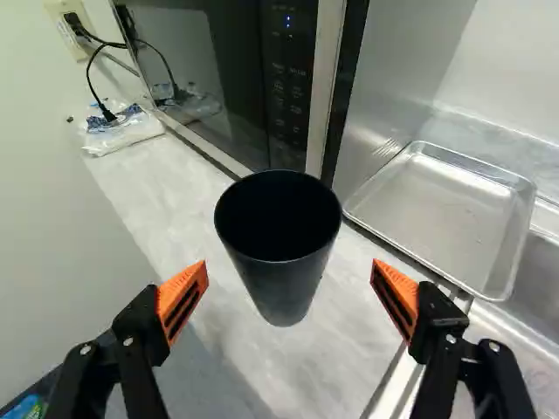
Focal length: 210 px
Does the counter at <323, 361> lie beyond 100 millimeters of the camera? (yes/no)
yes
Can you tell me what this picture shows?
A gripper with orange-tipped fingers is positioned around a black cup on a pale counter, with a microwave-like appliance and a shiny metal tray nearby.
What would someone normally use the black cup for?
It is normally used for holding drinks.
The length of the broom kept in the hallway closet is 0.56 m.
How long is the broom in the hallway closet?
It is 0.56 m long.
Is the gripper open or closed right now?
The gripper is open.
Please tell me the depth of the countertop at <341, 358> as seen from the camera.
227 millimeters, roughly.
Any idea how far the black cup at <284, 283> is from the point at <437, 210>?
They're about 360 millimeters apart.
